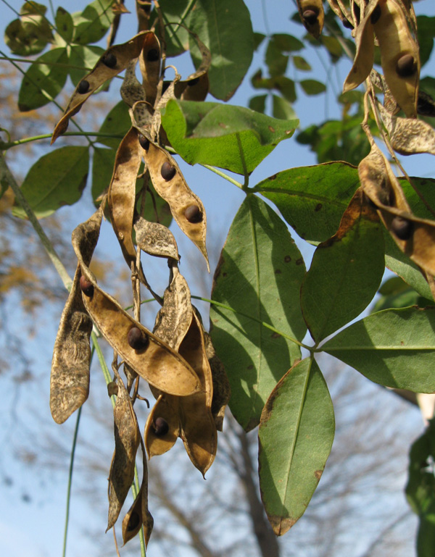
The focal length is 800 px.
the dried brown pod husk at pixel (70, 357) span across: 1 cm
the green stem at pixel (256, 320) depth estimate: 23 cm
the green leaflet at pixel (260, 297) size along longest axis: 7 cm
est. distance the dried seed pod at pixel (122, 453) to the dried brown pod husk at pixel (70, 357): 3 cm
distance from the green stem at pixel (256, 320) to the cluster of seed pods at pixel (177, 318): 3 cm
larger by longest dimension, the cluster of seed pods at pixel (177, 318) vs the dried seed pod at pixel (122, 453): the cluster of seed pods
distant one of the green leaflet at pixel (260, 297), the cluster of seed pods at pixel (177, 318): the green leaflet
